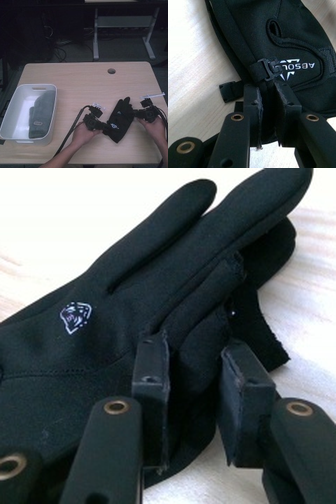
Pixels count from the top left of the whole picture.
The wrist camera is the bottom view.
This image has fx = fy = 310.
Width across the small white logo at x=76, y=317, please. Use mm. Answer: Approximately 13 millimeters.
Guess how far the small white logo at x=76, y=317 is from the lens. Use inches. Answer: About 5 inches.
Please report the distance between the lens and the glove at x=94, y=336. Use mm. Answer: 114 millimeters or so.
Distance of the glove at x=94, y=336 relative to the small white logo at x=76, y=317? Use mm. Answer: Just about 13 millimeters.
